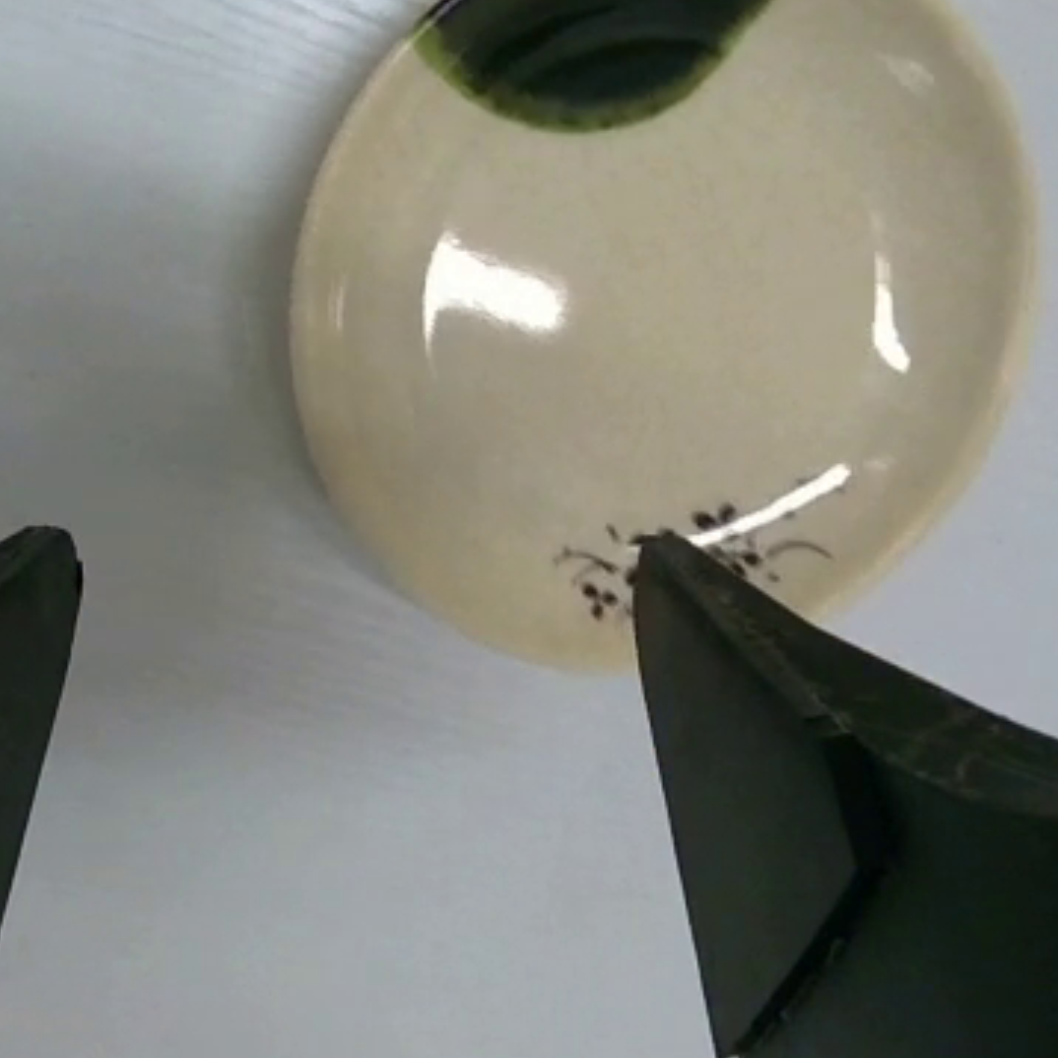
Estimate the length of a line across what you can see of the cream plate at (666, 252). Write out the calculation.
True span: about 15.3 cm
Edges: (297, 382), (1026, 172)
Span in pixels = sqrt((1026 - 297)^2 + (382 - 172)^2) = 759 px
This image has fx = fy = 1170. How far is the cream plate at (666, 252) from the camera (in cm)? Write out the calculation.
Distance = focal length * true span / span in pixels = 1170 * 15.3 / 759 = 23.6 cm
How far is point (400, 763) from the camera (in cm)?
26.8
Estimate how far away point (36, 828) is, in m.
0.26
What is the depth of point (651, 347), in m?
0.24
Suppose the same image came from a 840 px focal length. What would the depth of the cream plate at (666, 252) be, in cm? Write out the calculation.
Distance = focal length * true span / span in pixels = 840 * 15.3 / 759 = 16.9 cm
